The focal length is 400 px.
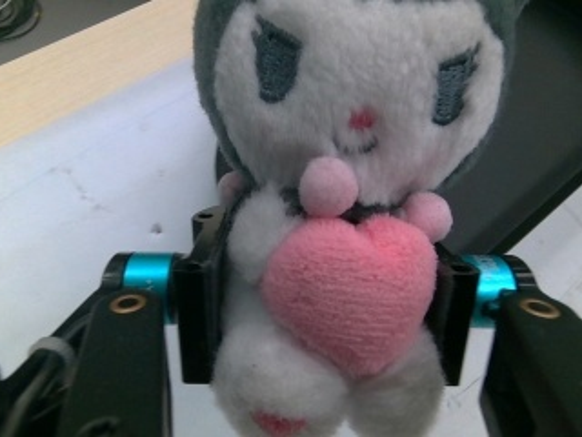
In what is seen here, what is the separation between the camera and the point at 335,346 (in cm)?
6.9

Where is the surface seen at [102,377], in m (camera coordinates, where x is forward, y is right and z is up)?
(0.052, -0.026, -0.022)

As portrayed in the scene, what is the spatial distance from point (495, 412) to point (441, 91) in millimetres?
59

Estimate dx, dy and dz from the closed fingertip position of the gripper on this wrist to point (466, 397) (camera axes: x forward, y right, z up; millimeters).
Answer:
(66, 75, -73)

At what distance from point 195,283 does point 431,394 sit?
5.1cm

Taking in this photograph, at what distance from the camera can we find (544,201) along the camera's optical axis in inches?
8.78

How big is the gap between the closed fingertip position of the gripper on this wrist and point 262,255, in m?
0.040

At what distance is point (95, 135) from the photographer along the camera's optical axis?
21.2 centimetres

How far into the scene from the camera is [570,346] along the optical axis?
2.49 inches

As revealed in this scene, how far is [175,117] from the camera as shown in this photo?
222 mm

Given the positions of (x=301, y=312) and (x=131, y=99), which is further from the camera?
(x=131, y=99)

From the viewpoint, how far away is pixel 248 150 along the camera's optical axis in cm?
7.9

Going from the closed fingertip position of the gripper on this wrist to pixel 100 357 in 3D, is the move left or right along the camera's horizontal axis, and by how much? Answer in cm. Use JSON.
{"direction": "left", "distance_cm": 3.1}

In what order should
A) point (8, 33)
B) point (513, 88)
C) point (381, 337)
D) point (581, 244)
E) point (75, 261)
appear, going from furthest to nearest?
point (8, 33) → point (513, 88) → point (581, 244) → point (75, 261) → point (381, 337)

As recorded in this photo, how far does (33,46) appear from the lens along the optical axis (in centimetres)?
97.2

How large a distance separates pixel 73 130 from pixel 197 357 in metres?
0.183

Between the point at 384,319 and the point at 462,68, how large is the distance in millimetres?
46

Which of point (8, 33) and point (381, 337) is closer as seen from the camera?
point (381, 337)

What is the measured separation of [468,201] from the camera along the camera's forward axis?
0.716 ft

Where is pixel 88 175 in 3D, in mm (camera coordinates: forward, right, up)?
(202, -107, 23)

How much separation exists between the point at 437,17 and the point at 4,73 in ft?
0.918

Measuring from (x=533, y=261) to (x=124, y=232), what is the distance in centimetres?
21.0

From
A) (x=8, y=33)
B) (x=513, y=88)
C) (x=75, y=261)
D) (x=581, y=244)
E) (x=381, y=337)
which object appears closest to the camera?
(x=381, y=337)

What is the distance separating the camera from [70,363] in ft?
0.208

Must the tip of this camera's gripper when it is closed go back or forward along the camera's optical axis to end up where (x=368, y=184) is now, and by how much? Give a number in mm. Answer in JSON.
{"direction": "back", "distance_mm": 36}

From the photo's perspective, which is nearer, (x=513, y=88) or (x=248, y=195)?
(x=248, y=195)

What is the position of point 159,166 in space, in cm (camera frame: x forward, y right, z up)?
(20.9, -7.1, 2.8)
